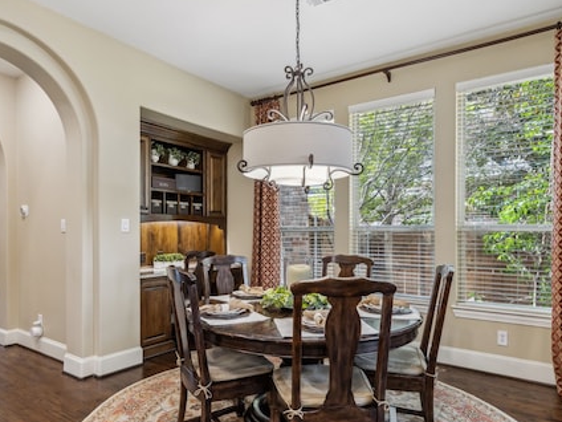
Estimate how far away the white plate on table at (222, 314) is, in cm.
232.4
